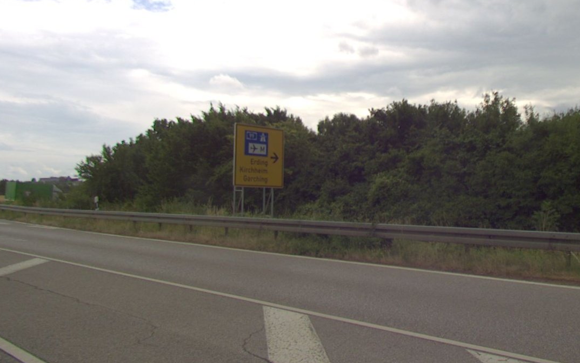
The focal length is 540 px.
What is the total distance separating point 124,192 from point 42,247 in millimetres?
25775

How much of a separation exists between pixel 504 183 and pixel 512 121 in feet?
15.4

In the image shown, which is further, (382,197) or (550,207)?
(382,197)

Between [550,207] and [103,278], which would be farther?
[550,207]

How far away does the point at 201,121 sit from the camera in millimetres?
33428

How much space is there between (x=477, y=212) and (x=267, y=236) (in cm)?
877

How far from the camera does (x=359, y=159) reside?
25.6 meters

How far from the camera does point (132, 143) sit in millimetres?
54303

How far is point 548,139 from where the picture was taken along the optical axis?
18583 millimetres

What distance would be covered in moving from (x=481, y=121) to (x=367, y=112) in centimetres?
653

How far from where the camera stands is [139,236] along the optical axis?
62.0 ft

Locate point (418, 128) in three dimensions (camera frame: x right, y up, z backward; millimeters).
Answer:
(6776, 2709, -27652)

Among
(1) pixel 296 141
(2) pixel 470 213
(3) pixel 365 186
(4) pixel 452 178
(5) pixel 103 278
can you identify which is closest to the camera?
(5) pixel 103 278

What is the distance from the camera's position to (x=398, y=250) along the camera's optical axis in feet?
36.8

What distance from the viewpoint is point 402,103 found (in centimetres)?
2815

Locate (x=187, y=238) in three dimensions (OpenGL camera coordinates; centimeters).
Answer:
(-302, -166, -1679)

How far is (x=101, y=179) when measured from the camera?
42.1 m

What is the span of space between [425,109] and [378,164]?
15.7 feet

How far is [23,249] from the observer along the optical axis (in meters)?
16.0

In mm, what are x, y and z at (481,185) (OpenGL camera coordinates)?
(7549, -138, -20431)

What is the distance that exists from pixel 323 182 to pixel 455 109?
7600 mm

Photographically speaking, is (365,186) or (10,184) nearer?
(365,186)

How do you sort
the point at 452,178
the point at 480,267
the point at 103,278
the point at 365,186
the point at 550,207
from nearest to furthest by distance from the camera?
the point at 480,267 → the point at 103,278 → the point at 550,207 → the point at 452,178 → the point at 365,186
